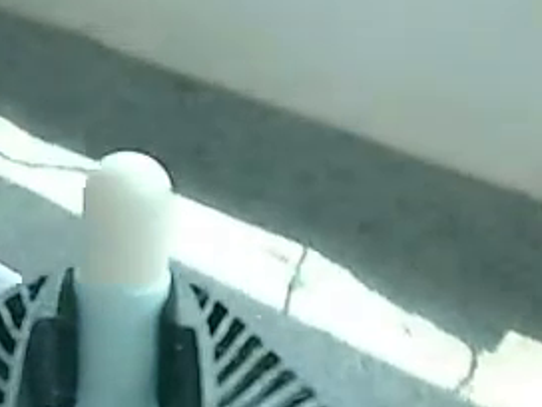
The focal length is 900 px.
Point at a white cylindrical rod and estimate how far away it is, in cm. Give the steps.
Location: (124, 264)
Edge pixels: (78, 376), (156, 380)
Size in the image = sqrt((156 - 78)^2 + (380 - 376)^2) = 78 px
Real size ≈ 1.1 cm
Distance = focal length * real size / size in the image = 900 * 1.1 / 78 = 12.7 cm
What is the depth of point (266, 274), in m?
0.48
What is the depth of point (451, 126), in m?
0.53
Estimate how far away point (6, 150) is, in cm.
54.4
